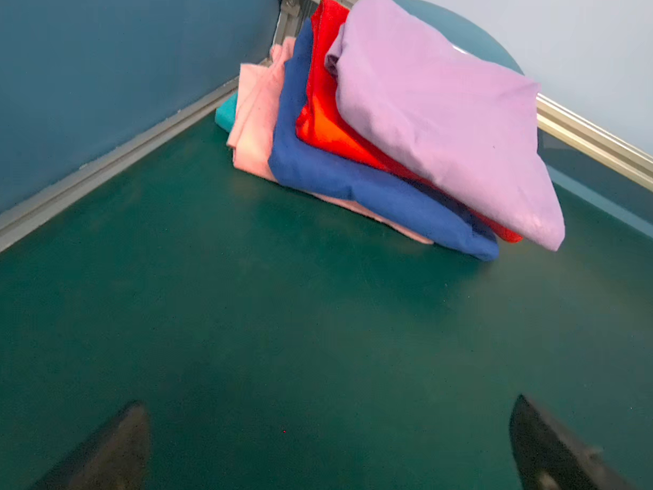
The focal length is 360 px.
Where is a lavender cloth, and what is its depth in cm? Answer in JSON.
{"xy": [445, 109], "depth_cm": 28.8}
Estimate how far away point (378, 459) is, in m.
0.191
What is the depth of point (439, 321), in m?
0.265
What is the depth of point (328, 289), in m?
0.249
